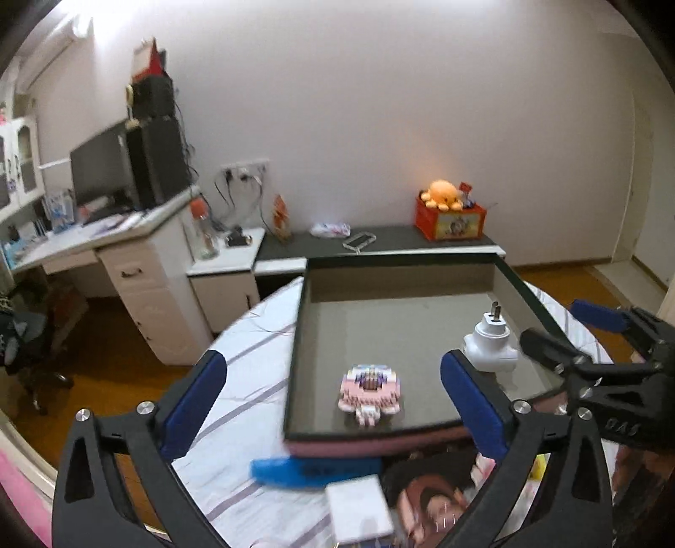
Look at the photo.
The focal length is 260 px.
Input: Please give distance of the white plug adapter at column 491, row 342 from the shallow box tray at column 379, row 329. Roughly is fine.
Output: 0.13 m
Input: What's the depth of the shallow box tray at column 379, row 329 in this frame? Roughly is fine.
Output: 0.29 m
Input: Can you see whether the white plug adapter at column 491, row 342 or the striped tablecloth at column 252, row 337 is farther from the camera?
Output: The striped tablecloth
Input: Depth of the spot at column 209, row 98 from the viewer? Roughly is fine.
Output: 0.91 m
